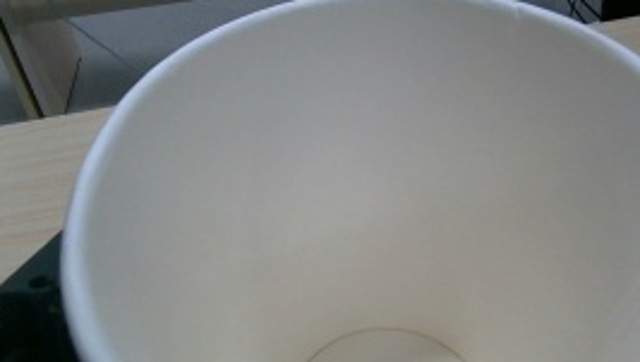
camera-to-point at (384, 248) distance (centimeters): 14
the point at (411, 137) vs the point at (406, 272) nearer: point at (411, 137)
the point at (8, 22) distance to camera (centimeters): 131
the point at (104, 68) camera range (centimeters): 174
